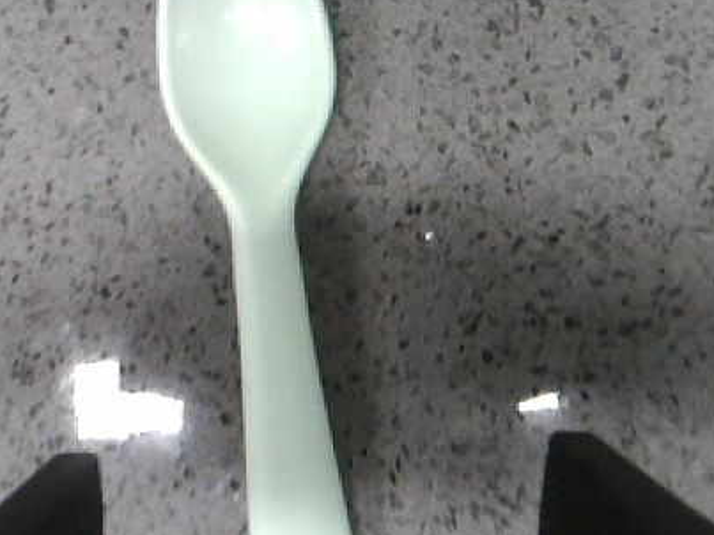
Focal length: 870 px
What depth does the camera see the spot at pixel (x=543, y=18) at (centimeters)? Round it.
Estimated at 17 centimeters.
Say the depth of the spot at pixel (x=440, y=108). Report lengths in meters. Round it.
The camera is 0.17 meters from the spot at pixel (x=440, y=108).
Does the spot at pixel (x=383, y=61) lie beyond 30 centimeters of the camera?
No
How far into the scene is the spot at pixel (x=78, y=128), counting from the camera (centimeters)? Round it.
About 17 centimeters.
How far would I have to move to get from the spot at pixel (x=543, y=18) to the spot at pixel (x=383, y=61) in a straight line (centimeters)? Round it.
approx 3 centimeters
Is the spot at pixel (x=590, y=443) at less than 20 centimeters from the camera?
Yes
